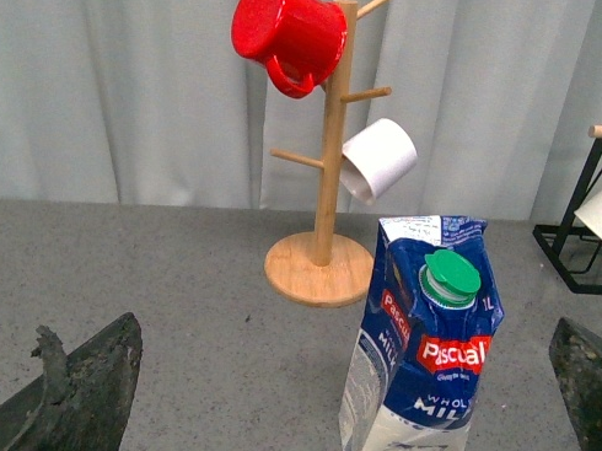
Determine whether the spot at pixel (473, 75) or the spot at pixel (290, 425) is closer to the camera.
The spot at pixel (290, 425)
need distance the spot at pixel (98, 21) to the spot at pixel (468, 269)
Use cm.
51.9 cm
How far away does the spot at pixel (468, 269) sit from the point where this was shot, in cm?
26.8 cm
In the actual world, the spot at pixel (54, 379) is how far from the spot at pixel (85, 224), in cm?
61.8 cm
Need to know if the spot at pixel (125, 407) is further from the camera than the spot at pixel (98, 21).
No
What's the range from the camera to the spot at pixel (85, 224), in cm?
64.0 cm
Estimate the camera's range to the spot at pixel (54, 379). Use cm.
7.3 cm
